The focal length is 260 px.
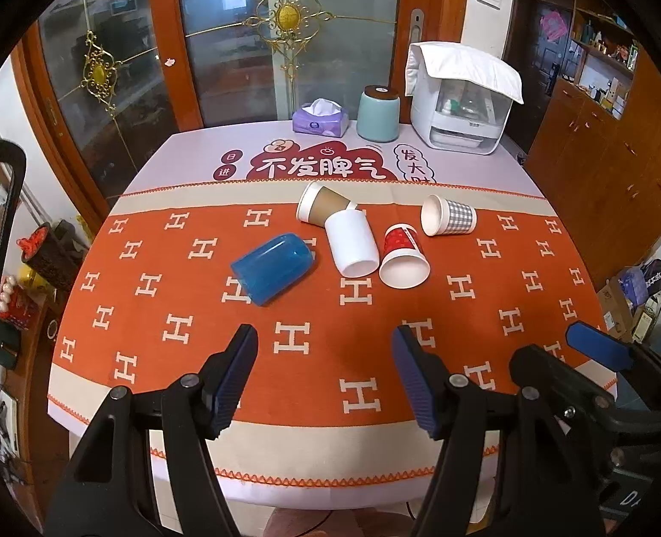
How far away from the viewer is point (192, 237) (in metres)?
0.436

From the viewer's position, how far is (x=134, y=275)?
1.260 feet

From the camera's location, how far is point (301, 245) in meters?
0.371

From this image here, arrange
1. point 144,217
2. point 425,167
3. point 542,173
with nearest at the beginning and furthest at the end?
point 144,217, point 425,167, point 542,173

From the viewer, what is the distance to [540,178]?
1.691 m

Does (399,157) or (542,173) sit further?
(542,173)

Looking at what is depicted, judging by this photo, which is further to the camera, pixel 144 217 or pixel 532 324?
pixel 144 217

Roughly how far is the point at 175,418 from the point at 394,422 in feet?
0.976

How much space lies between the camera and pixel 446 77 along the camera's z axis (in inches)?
16.96

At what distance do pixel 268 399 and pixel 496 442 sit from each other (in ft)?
1.062

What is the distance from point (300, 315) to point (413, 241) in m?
0.191

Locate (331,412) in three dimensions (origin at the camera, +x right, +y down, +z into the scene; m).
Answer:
(0.001, 0.179, 0.291)

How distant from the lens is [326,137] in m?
0.640

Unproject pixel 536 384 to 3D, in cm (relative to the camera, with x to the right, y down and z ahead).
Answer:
(8.5, 4.9, 7.5)

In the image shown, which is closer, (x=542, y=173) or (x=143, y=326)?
(x=143, y=326)

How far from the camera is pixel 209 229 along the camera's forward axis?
448 millimetres

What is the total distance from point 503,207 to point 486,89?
12.57 inches

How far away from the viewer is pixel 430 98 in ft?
1.716

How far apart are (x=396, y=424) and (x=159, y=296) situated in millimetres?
405

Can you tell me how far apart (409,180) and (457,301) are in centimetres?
30.1

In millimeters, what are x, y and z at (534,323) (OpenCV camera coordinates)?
(359, 101, 351)

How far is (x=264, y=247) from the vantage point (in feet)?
1.179

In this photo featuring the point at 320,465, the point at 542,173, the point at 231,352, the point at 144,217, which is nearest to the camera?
the point at 231,352
